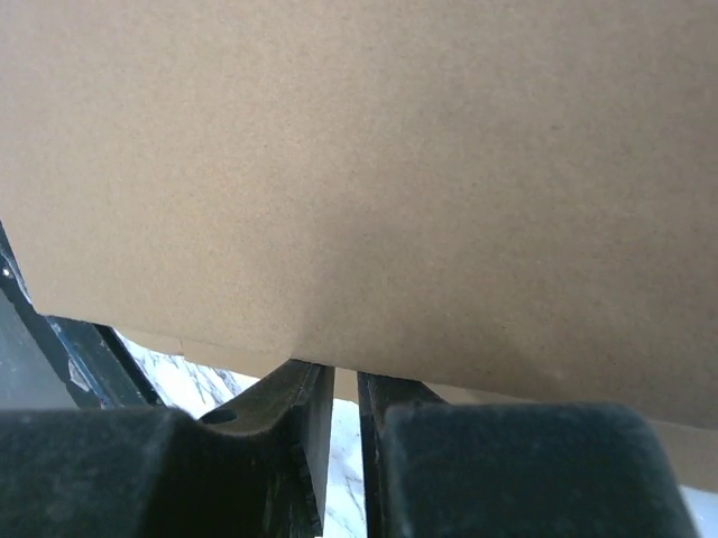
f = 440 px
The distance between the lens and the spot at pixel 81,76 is 10.9 centimetres.
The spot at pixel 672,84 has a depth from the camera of 6.5 centimetres.
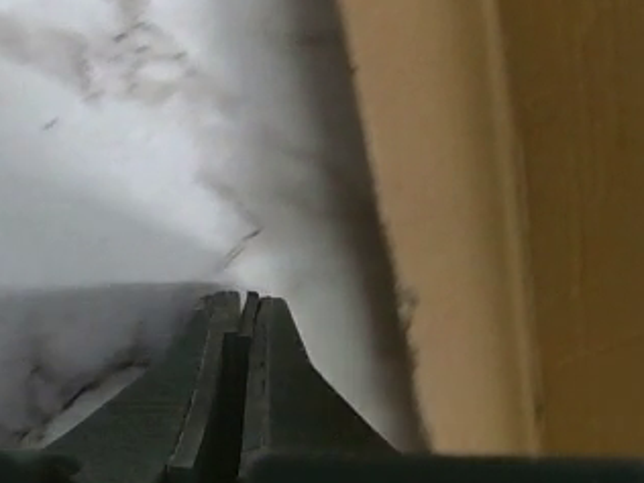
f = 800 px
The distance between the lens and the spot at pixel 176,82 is 13.7 centimetres.
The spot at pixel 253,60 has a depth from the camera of 14.5 centimetres.
